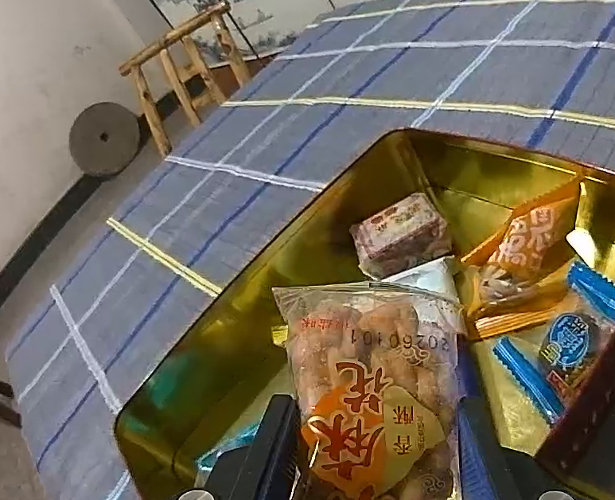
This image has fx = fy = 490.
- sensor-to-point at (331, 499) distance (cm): 9.9
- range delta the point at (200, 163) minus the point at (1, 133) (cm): -196.8
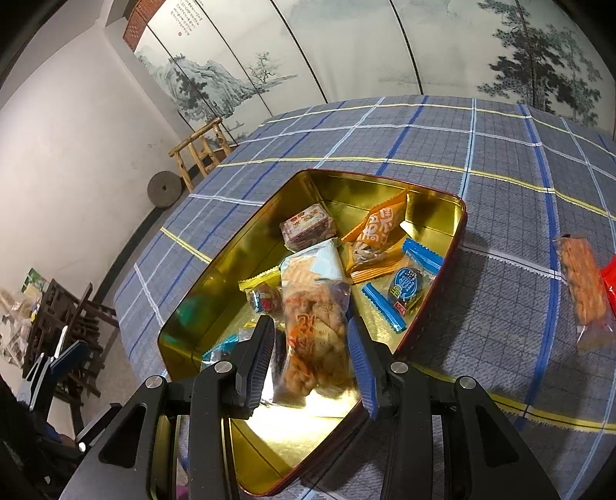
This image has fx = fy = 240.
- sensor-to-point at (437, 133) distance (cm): 27.2
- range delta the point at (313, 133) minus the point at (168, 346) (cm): 23.3
